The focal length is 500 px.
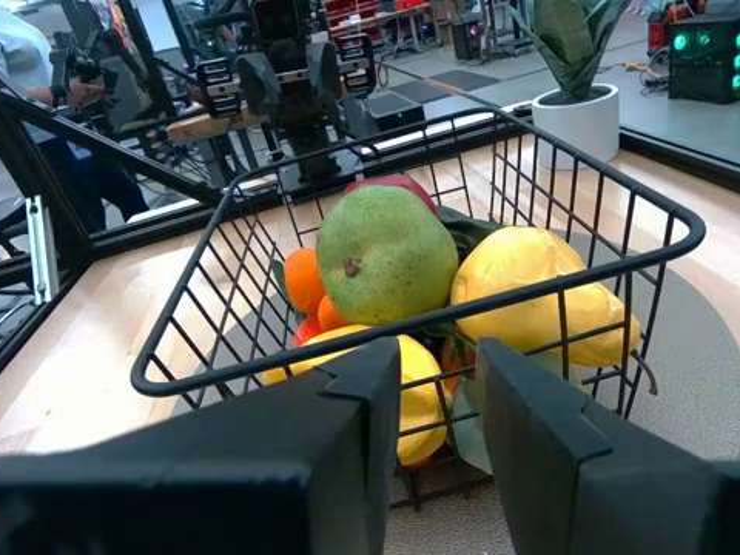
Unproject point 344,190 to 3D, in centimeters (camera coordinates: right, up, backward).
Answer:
(-3.4, 12.0, -69.9)

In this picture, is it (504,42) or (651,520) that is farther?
(504,42)

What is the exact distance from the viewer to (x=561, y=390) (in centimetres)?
7.9

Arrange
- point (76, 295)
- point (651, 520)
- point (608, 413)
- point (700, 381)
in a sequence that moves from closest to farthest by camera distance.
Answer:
point (651, 520)
point (608, 413)
point (700, 381)
point (76, 295)

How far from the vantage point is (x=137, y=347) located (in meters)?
0.482

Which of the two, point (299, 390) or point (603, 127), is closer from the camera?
point (299, 390)

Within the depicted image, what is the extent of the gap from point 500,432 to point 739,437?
0.766 ft

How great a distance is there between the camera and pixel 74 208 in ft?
2.283

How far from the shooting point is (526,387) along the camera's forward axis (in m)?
0.082

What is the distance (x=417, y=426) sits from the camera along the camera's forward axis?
0.223 metres

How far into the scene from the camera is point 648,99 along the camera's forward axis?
370.4 cm

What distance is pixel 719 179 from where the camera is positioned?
466mm

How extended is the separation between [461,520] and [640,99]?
4.318 metres

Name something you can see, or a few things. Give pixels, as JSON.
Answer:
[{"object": "yellow fruit", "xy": [537, 306]}]

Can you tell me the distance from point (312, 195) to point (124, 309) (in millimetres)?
280

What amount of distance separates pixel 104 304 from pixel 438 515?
483mm

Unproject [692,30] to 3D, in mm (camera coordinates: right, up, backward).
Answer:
(2187, 1675, -3276)

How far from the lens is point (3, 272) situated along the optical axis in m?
0.712
